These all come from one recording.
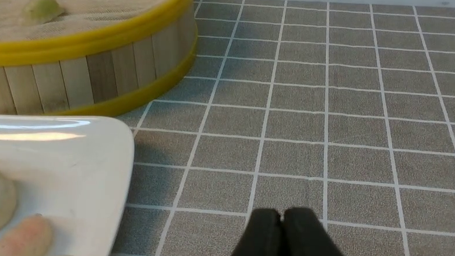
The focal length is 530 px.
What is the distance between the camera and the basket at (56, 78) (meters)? Somewhere near 0.390 metres.
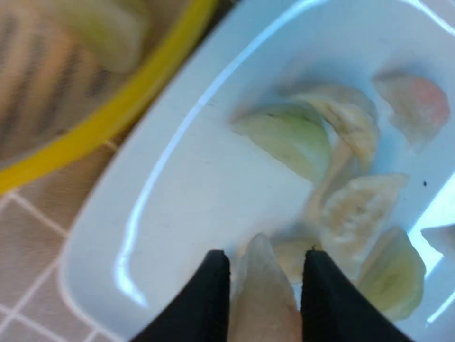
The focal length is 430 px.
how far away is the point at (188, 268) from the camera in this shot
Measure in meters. It's roughly 0.223 metres from the lens.
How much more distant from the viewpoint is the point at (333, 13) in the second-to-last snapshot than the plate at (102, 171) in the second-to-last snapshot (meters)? The point at (333, 13) in the second-to-last snapshot is 0.210 metres farther back.
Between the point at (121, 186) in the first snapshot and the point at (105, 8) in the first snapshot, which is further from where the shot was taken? It's the point at (105, 8) in the first snapshot.
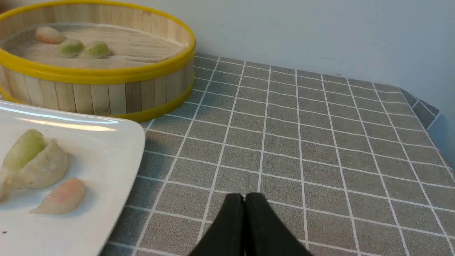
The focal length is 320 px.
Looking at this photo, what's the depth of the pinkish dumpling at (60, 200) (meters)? It's about 0.272 metres away.
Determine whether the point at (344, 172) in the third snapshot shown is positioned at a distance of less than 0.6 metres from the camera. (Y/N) Y
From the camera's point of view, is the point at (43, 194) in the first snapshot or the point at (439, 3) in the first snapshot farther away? I think the point at (439, 3) in the first snapshot.
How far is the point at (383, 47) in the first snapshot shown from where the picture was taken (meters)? Looks like 0.492 metres.
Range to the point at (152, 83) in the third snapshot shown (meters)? Approximately 0.401 metres.
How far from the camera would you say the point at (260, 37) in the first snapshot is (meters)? 0.517 metres, roughly.
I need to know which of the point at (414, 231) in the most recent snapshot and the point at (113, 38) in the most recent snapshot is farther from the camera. Looks like the point at (113, 38) in the most recent snapshot.
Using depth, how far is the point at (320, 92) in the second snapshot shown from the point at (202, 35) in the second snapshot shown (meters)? Straight line: 0.064 metres.
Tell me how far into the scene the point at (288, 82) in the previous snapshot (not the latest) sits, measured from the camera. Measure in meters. The depth is 0.224 metres.
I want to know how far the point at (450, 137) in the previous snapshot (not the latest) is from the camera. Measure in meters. I'd estimate 0.236 metres.
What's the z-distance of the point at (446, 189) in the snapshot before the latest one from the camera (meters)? It's roughly 0.238 metres from the lens.
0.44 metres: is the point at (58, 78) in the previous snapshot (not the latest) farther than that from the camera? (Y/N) N
